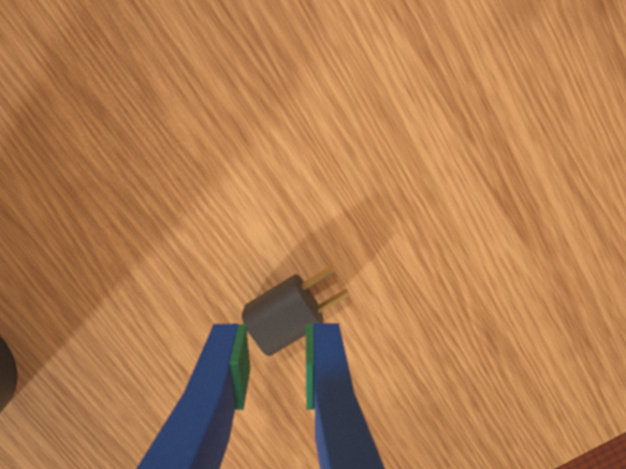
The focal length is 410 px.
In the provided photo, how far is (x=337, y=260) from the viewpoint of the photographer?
0.190 meters

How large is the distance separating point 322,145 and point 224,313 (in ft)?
0.300

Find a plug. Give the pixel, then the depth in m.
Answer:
[286,312], 0.169 m

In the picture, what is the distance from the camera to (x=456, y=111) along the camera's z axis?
7.02 inches

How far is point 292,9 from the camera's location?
16.9cm

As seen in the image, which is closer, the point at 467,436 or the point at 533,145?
the point at 533,145

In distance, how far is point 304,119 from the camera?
17.7cm

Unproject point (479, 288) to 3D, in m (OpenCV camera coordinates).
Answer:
(0.079, 0.026, 0.194)

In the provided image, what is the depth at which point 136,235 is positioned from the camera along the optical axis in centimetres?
18.5

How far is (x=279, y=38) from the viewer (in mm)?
171

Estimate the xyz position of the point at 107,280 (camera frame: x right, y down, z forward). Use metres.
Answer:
(-0.097, 0.022, 0.189)

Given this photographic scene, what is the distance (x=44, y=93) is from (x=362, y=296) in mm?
166

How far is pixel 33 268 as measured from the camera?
18.7cm

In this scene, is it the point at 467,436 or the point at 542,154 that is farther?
the point at 467,436

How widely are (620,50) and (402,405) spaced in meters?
0.187

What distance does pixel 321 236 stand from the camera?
7.38 inches

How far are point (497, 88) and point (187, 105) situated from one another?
0.133 m
